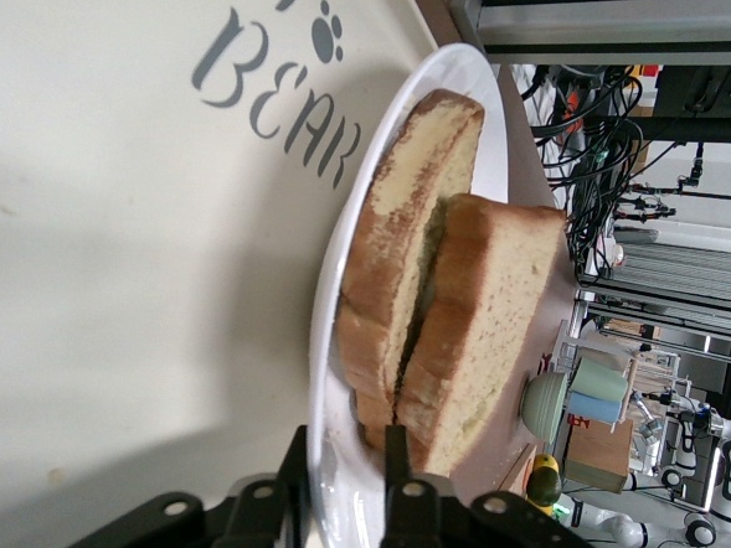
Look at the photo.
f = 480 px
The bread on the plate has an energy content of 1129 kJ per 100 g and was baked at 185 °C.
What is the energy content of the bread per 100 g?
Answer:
1129 kJ
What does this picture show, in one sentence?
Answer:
A black gripper is at a white plate holding two pieces of bread, beside a cream surface printed with grey lettering, with cables and robot arms in the background.
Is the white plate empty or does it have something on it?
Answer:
The plate has two pieces of bread on it.
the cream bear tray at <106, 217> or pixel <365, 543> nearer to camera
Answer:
The cream bear tray at <106, 217>
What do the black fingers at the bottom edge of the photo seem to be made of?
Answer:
Black plastic or metal
